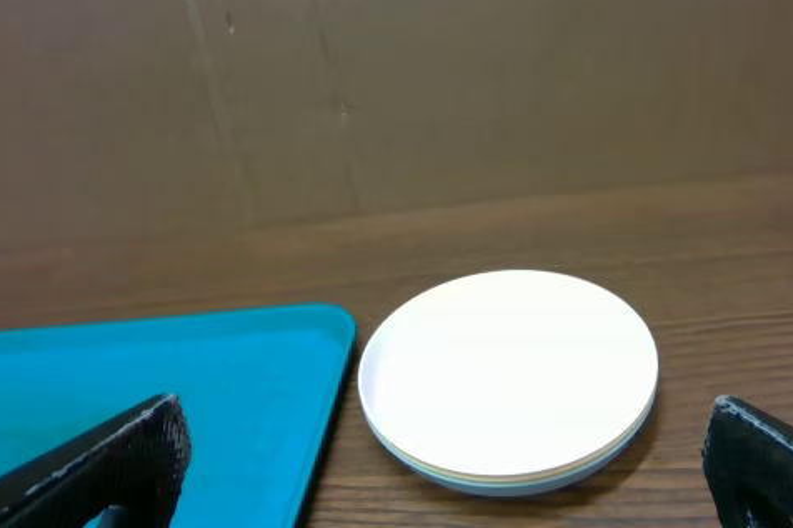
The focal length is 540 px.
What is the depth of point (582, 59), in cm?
55.5
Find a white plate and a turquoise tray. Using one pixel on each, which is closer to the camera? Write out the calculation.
White plate: pixel (508, 367), depth: about 35.8 cm
Turquoise tray: pixel (20, 387), depth: about 42.7 cm
Compare the depths: 35.8 < 42.7
Closer: white plate
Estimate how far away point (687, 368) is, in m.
0.34
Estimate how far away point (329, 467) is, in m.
0.32
